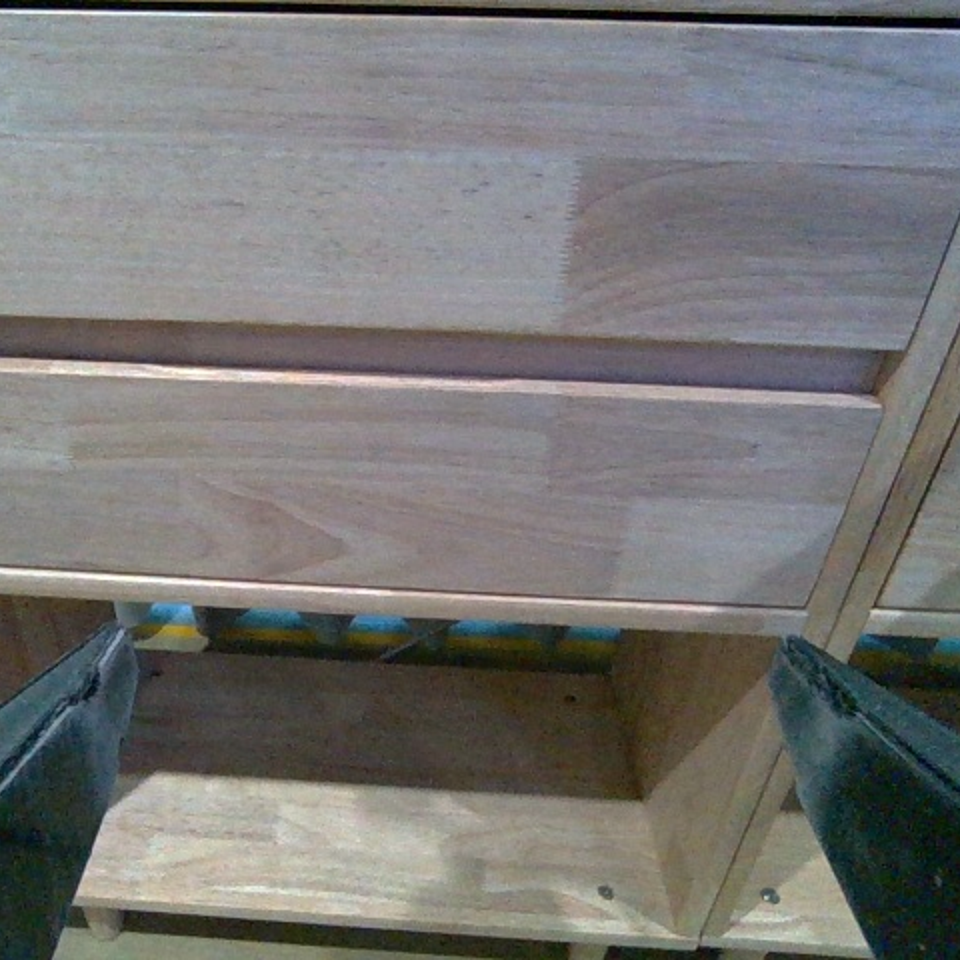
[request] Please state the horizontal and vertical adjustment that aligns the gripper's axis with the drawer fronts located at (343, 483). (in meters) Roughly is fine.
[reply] Move 0.03 meters to the left and 0.14 meters down.
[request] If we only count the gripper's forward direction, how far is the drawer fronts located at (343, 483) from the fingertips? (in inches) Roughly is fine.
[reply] 11 inches from the fingertips.
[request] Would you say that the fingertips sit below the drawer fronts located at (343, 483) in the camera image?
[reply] Yes.
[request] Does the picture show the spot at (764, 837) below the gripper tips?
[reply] Yes.
